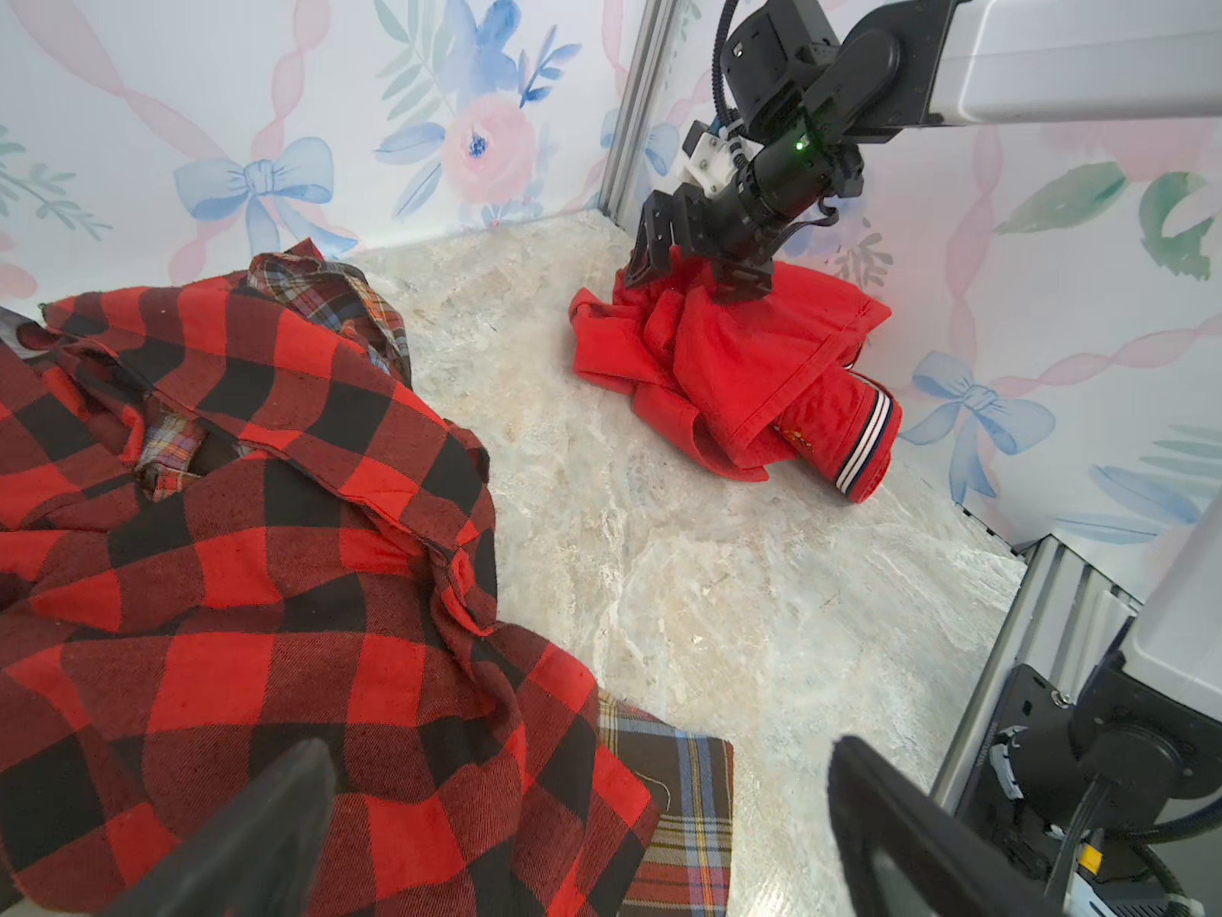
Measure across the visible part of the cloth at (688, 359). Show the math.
True size: about 31.4 cm
Opposite edges: (576, 339), (891, 395)
Size in the image = sqrt((891 - 576)^2 + (395 - 339)^2) = 320 px
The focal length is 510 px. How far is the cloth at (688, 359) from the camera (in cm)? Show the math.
Distance = focal length * true size / size in the image = 510 * 31.4 / 320 = 50.0 cm
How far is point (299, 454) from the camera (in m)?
0.293
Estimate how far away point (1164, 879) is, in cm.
35.9
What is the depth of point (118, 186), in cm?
43.0
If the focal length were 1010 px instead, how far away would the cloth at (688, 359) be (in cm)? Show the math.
Distance = focal length * true size / size in the image = 1010 * 31.4 / 320 = 99.1 cm
